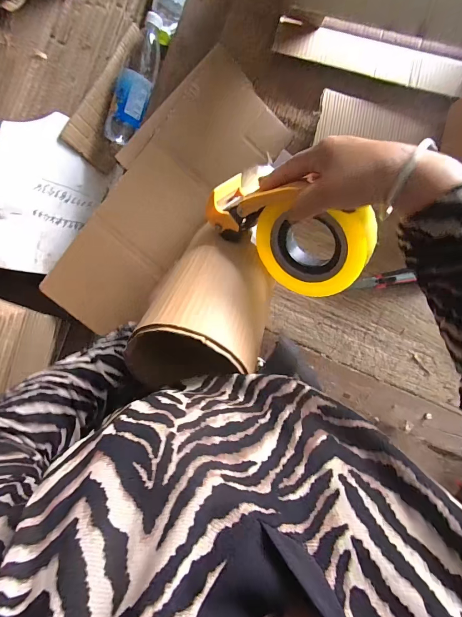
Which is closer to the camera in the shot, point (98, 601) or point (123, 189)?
point (98, 601)

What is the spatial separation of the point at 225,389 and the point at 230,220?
188 mm

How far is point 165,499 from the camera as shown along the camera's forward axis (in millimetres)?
157

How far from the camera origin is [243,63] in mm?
593

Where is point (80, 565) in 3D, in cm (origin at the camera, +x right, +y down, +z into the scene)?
(-6.6, 11.2, 13.5)

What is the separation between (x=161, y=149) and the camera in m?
0.604

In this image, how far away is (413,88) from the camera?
58.3 cm

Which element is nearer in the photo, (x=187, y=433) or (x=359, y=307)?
(x=187, y=433)

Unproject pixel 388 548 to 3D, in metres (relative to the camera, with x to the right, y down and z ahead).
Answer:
(0.078, 0.118, 0.152)

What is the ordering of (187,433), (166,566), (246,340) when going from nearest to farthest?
(166,566)
(187,433)
(246,340)

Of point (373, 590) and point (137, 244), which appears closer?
point (373, 590)

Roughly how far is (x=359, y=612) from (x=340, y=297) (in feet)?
1.894

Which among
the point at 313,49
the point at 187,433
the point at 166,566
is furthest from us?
the point at 313,49

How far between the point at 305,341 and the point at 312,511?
52.4cm

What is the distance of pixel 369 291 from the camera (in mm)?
654

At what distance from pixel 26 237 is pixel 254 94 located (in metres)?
0.539

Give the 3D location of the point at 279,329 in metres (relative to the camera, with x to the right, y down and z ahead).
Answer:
(0.107, 0.047, 0.678)

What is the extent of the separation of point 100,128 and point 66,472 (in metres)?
0.671

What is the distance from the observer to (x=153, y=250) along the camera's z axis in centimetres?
66.7

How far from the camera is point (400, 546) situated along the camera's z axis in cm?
15.5

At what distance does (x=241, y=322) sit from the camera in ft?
0.994

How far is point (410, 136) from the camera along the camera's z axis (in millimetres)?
599

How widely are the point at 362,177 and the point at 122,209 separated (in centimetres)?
50.6
